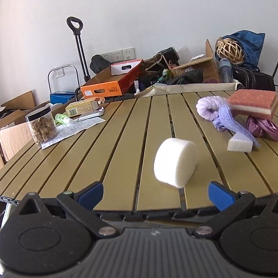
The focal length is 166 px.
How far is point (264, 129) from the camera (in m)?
0.279
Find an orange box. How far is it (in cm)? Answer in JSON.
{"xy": [113, 85], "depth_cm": 67.8}
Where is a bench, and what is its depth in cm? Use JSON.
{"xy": [122, 136], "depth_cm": 37.5}
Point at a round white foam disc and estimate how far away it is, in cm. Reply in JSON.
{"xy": [175, 162], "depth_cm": 18.7}
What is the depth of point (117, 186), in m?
0.231
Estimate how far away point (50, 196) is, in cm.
21.8
